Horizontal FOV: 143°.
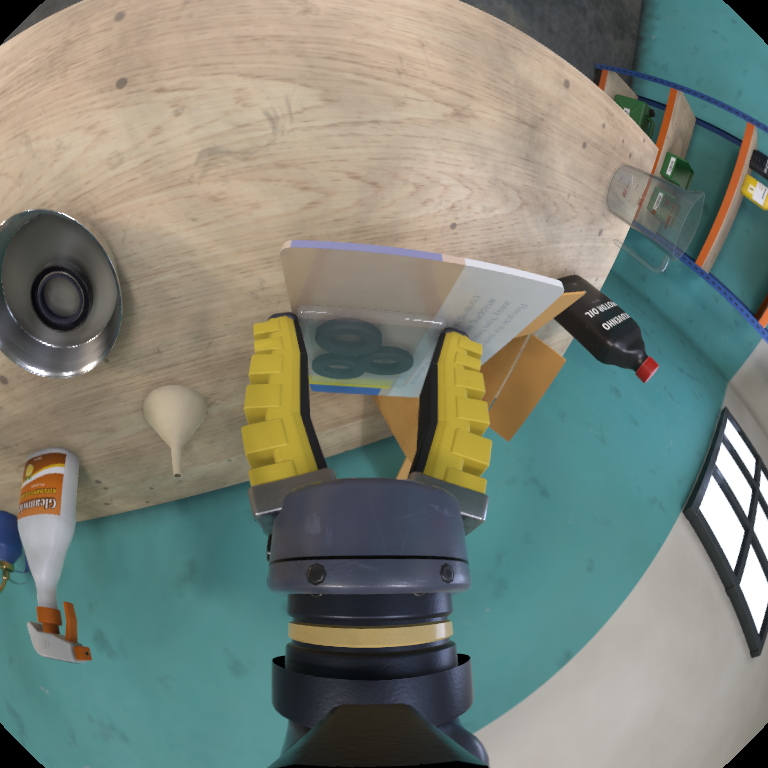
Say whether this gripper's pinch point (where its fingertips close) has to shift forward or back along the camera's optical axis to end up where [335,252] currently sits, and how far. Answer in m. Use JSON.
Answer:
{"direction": "back", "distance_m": 0.036}

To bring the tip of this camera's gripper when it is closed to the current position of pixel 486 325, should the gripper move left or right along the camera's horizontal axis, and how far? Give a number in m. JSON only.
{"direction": "right", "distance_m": 0.051}

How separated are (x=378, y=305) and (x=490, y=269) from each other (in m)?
0.044

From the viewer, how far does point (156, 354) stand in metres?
0.250

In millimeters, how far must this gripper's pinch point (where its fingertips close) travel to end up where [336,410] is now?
338

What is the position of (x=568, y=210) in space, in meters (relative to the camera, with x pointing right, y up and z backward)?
(0.270, 0.254, -0.345)

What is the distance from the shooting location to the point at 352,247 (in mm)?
85

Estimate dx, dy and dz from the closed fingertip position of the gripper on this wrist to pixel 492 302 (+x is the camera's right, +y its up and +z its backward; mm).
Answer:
(47, 21, 13)

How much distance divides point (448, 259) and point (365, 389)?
14.0 cm

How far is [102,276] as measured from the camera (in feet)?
0.534

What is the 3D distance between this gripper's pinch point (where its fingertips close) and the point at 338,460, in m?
0.453

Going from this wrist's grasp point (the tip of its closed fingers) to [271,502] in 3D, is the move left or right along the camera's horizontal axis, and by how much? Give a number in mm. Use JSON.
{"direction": "left", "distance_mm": 20}

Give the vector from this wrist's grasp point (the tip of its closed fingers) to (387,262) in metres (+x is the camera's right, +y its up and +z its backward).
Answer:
(0.007, 0.028, 0.032)

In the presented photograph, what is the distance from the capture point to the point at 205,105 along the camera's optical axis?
126 millimetres

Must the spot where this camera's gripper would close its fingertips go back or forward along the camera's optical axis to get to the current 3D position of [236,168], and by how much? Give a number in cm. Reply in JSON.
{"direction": "forward", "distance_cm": 5.2}

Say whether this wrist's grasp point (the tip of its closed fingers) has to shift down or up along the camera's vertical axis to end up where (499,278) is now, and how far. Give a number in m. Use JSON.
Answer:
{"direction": "up", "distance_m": 0.026}

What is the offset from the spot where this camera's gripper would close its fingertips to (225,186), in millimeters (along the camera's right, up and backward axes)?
(-115, 142, -59)

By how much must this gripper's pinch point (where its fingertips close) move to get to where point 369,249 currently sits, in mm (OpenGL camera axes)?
(2, 31, 36)

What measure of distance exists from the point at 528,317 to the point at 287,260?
96mm

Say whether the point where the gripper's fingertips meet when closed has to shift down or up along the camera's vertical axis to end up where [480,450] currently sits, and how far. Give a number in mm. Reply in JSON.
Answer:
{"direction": "down", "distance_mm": 29}
